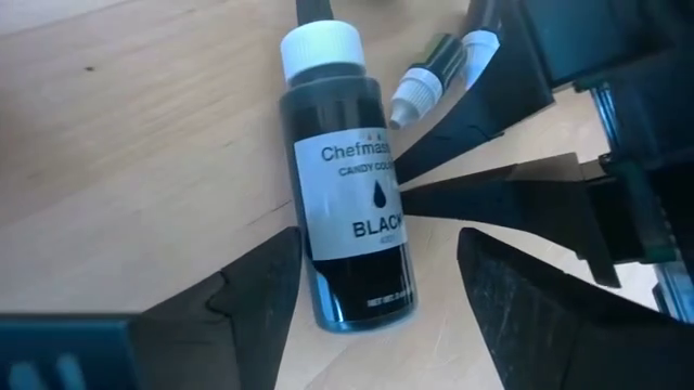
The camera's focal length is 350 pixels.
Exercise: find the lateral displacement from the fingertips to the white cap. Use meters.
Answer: 0.018 meters to the left
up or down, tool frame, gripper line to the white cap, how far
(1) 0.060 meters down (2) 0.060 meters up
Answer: 2
